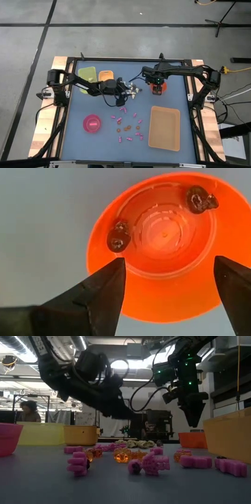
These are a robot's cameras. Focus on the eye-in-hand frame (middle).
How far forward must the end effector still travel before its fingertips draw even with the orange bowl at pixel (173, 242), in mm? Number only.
66

